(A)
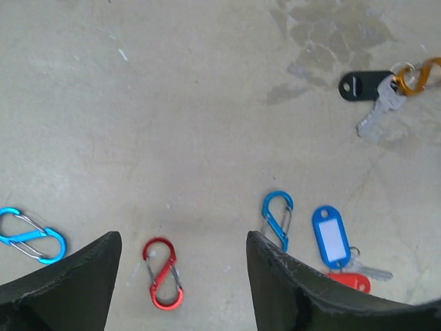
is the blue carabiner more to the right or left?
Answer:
Left
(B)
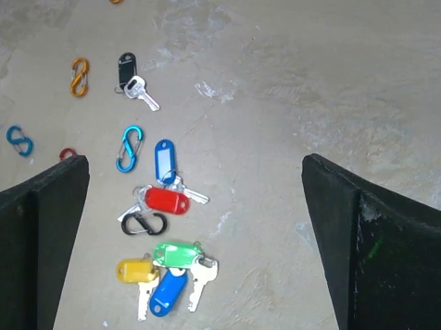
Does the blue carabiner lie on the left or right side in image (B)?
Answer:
Left
